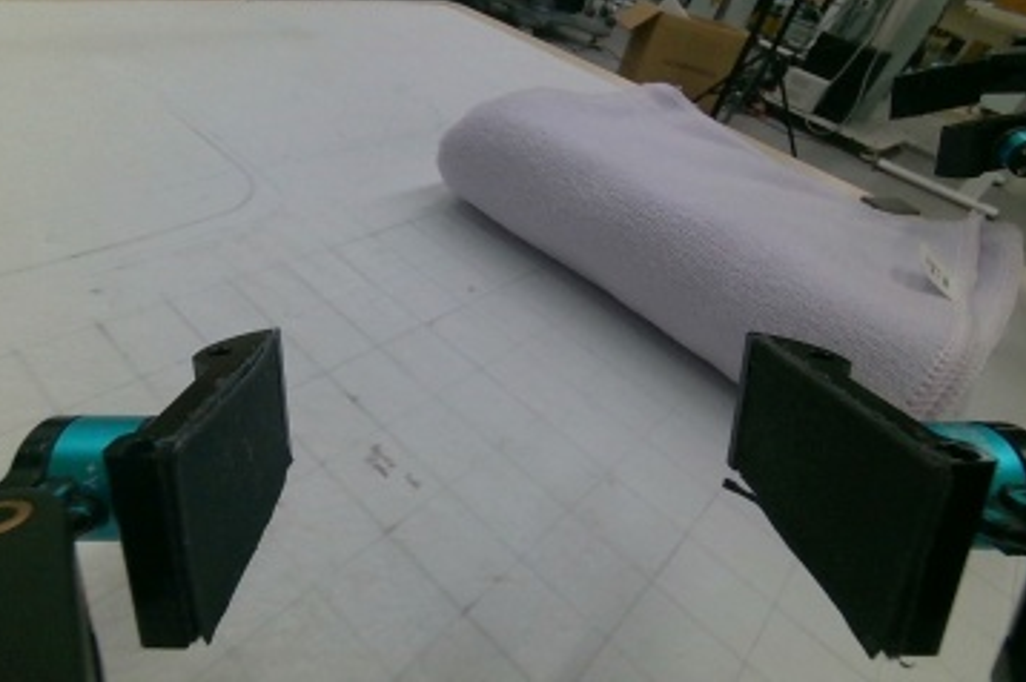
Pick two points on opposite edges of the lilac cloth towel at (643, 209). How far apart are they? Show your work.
Real span ≈ 18.7 cm
Opposite edges: (450, 131), (989, 350)
Span in the image = √((989 - 450)² + (350 - 131)²) = 582 px
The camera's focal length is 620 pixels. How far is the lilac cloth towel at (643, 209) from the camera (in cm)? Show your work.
Depth = focal length × real span / span in the image = 620 × 18.7 / 582 = 19.9 cm
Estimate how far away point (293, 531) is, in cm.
13.4
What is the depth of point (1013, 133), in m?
0.254
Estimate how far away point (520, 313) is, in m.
0.214
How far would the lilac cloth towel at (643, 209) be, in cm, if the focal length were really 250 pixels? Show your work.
Depth = focal length × real span / span in the image = 250 × 18.7 / 582 = 8.0 cm
